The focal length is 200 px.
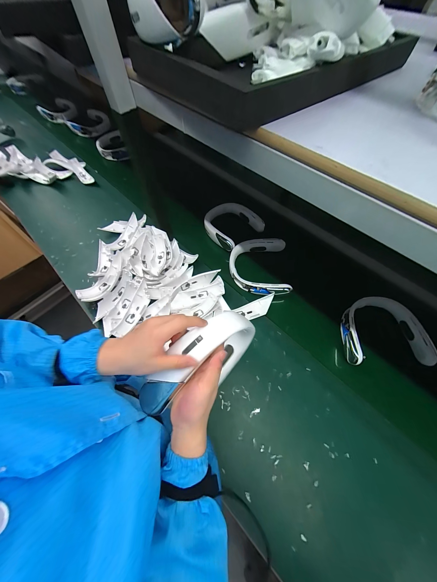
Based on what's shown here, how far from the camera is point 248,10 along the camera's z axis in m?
0.285

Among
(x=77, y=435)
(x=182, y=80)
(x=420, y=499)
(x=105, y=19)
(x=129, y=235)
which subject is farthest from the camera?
(x=129, y=235)

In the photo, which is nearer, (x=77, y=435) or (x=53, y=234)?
(x=77, y=435)

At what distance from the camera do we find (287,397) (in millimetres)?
523

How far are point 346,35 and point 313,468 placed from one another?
2.608 ft

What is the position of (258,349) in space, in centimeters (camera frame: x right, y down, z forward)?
(11.6, 16.8, 58.0)

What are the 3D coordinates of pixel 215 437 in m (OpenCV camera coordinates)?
(-0.008, 0.361, 0.498)

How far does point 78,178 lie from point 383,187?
1.194 meters

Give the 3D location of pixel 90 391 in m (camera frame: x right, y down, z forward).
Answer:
(-0.155, 0.121, 0.243)

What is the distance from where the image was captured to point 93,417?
22.4 centimetres

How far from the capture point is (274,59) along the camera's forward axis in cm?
30.9

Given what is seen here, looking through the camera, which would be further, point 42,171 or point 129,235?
point 42,171

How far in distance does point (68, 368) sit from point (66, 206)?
0.885 meters

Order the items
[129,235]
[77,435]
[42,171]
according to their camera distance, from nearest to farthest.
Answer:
1. [77,435]
2. [129,235]
3. [42,171]

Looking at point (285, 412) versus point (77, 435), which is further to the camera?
point (285, 412)

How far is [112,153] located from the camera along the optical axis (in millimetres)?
1020

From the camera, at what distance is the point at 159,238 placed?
70.5 centimetres

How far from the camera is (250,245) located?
2.397 feet

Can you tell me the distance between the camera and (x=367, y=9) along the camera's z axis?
274 mm

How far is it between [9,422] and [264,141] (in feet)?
1.349

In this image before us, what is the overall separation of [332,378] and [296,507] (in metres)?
0.289

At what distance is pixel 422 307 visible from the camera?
61.0cm

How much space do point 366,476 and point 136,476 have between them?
20.34 inches
